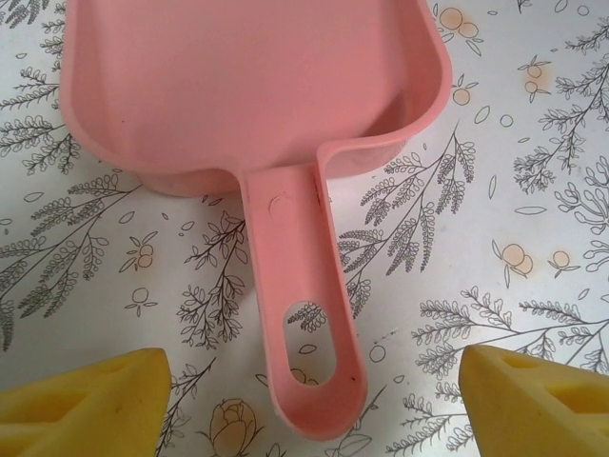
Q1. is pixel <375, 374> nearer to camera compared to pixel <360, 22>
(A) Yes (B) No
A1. A

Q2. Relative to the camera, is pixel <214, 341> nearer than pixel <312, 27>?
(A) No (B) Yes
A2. B

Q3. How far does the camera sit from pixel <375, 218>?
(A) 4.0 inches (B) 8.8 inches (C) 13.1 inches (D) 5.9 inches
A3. D

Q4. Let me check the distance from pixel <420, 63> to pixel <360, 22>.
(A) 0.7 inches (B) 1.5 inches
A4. B

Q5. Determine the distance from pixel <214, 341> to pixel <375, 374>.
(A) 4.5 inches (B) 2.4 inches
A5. B

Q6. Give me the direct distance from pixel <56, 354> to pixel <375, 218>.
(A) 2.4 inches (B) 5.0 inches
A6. B

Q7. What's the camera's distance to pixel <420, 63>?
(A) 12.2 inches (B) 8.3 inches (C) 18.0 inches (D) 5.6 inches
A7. D

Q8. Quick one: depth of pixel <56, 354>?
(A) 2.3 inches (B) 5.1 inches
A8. B

